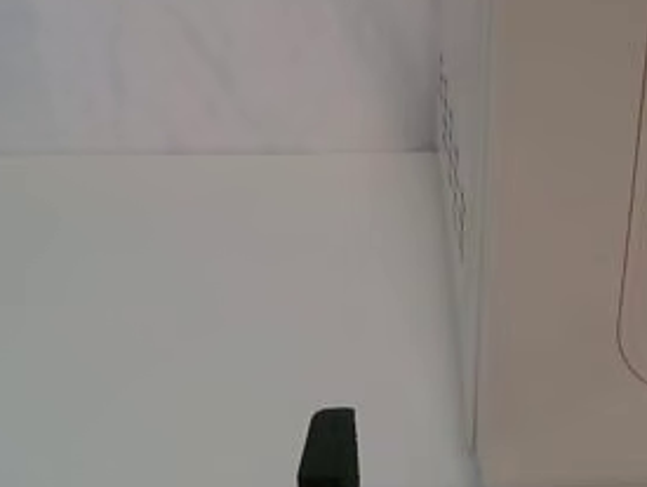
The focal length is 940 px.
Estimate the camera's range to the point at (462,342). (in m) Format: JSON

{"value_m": 0.355}

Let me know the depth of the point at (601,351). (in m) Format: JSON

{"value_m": 0.281}

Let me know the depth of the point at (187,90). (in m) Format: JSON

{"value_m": 0.562}

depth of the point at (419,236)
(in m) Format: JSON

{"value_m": 0.489}

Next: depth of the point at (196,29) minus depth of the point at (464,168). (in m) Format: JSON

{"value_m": 0.210}

